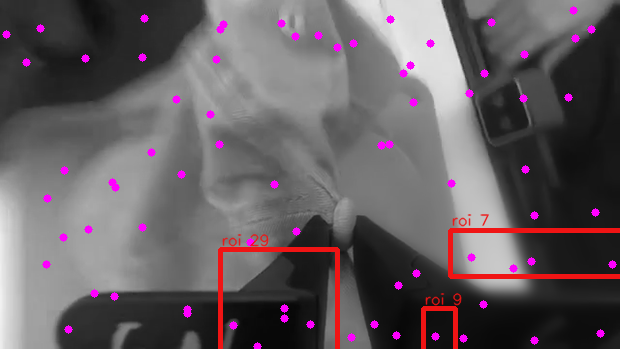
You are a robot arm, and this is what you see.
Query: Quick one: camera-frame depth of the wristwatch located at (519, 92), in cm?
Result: 22.0 cm
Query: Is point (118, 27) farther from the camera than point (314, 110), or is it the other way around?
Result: point (118, 27)
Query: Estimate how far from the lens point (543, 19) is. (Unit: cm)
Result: 28.5 cm
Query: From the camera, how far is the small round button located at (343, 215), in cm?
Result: 9.8 cm
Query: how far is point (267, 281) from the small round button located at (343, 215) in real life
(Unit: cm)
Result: 4.0 cm
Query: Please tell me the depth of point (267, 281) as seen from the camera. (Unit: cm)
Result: 6.3 cm
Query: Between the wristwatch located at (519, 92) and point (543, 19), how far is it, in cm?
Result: 12.5 cm
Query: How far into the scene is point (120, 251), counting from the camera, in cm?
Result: 17.3 cm
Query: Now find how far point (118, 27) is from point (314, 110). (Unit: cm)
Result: 17.1 cm
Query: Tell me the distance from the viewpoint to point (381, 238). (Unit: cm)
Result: 8.4 cm
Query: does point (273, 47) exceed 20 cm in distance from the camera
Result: no
